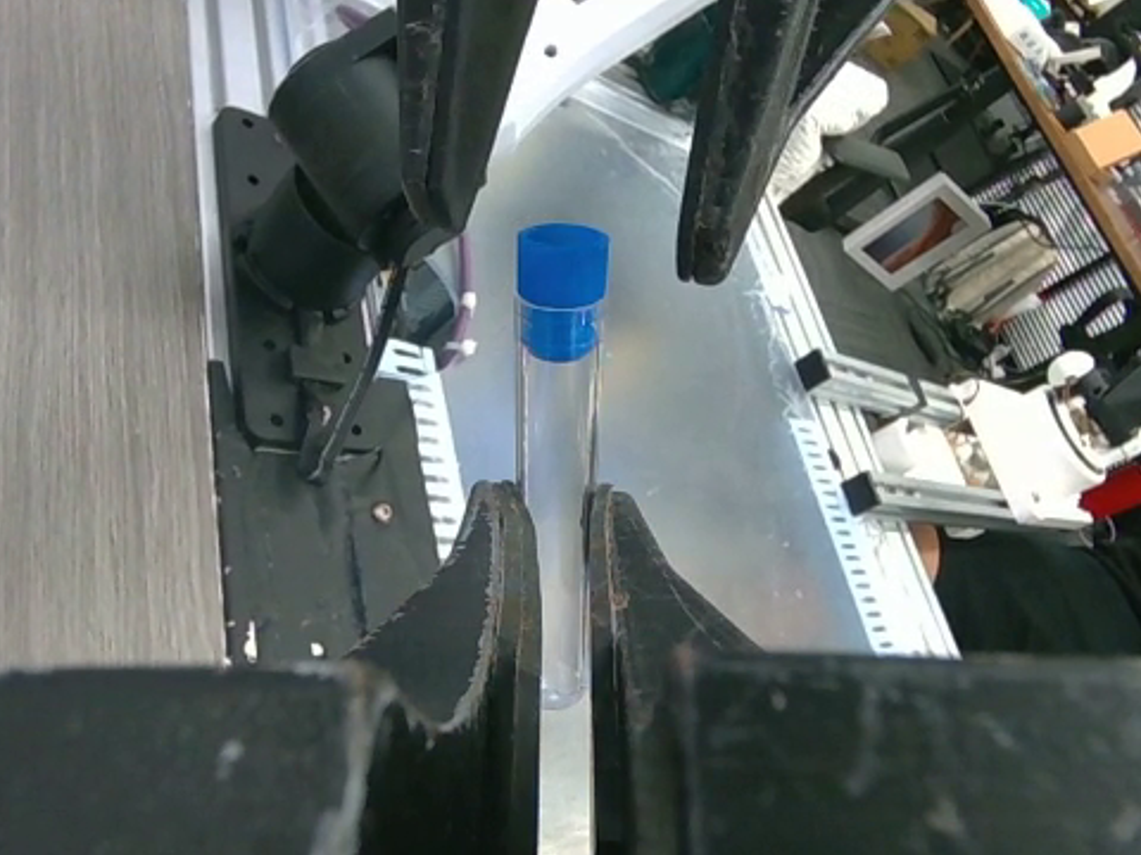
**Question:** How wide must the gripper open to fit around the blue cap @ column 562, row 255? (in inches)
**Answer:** 0.5 in

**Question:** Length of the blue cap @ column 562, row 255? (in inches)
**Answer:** 0.7 in

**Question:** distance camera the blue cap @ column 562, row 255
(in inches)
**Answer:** 4.8 in

